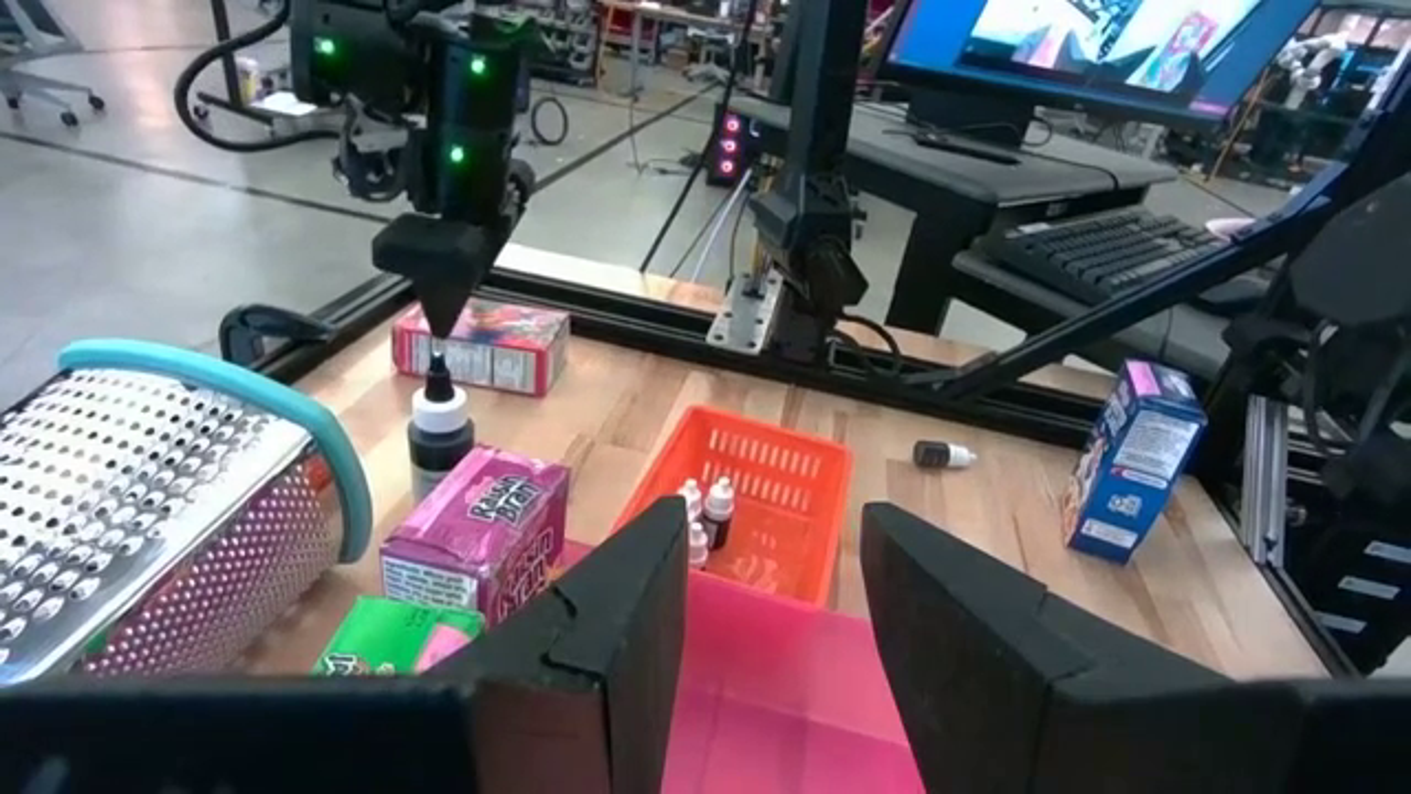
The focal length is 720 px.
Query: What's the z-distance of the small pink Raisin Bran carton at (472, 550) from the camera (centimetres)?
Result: 24.5 centimetres
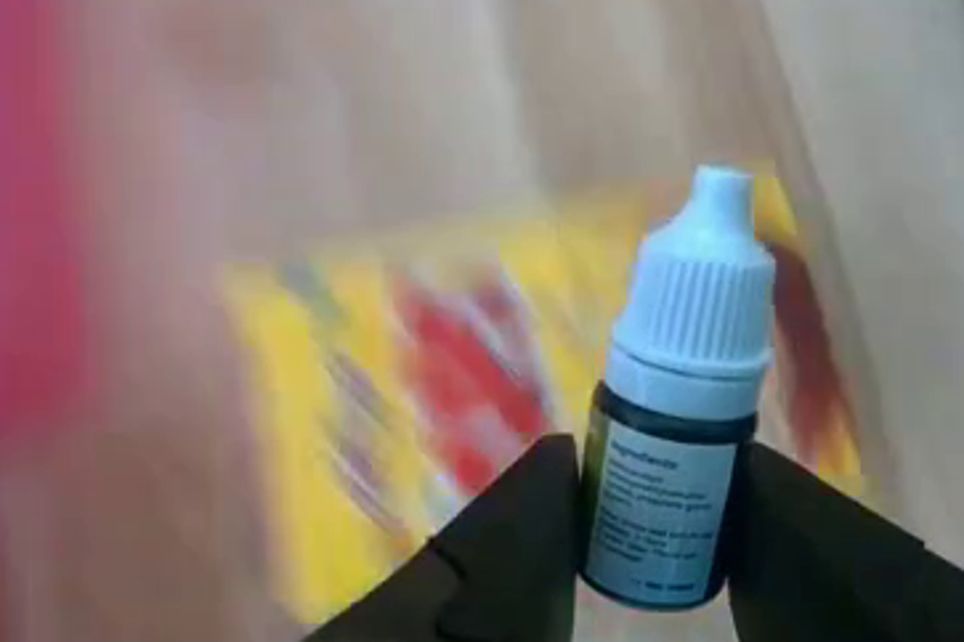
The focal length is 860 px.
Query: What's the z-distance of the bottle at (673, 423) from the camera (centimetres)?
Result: 8.9 centimetres
